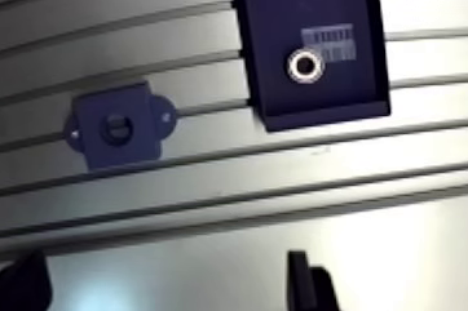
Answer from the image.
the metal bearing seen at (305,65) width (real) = 0.036 meters
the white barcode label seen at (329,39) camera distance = 0.459 meters
